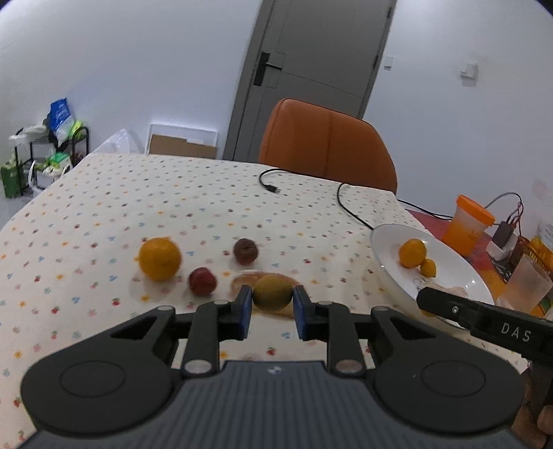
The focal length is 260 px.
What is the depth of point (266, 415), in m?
0.04
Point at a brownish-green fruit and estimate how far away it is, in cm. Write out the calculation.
Pixel: (271, 290)
Endpoints: (270, 312), (274, 274)
Apparent size = √((274 − 270)² + (312 − 274)²) = 38 px
Real size ≈ 2.1 cm
Depth = focal length × real size ÷ apparent size = 260 × 2.1 ÷ 38 = 14.4 cm
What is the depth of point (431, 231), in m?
0.50
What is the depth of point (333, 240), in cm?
34.3
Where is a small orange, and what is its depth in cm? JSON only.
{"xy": [160, 258], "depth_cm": 19.5}
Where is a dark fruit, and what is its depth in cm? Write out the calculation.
Pixel: (246, 251)
Endpoints: (240, 239), (251, 263)
Apparent size = √((251 − 240)² + (263 − 239)²) = 26 px
Real size ≈ 2.6 cm
Depth = focal length × real size ÷ apparent size = 260 × 2.6 ÷ 26 = 26.0 cm
